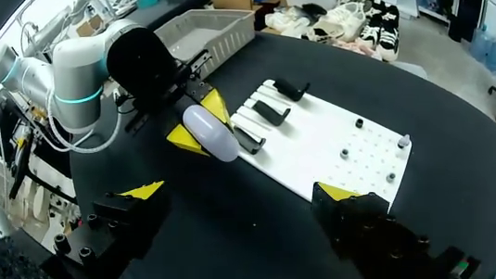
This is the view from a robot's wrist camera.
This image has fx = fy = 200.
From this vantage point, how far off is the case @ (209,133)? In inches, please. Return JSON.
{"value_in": 5.6}
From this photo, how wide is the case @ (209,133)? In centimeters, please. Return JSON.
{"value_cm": 2.3}
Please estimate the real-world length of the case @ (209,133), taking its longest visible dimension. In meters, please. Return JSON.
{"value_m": 0.056}
